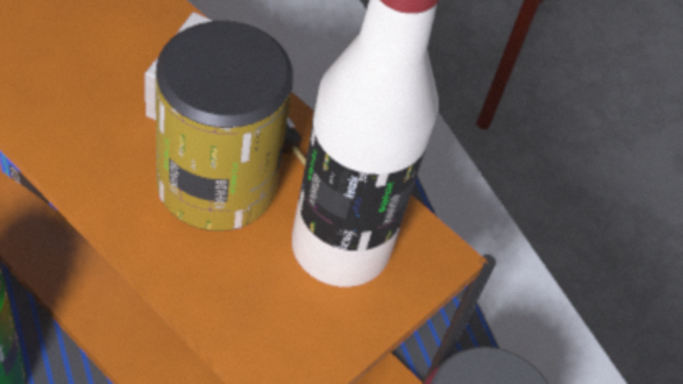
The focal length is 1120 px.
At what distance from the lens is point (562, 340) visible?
88.2 cm

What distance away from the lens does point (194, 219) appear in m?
0.653

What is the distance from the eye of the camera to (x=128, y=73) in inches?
28.50

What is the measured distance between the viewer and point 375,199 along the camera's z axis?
22.89 inches

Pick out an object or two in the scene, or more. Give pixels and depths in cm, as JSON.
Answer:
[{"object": "bottle", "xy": [371, 123], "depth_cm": 53.6}, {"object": "can", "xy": [220, 123], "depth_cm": 57.7}]

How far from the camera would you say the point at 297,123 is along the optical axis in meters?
0.719

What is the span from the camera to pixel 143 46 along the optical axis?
738 millimetres

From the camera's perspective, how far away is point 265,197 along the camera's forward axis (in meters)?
0.656
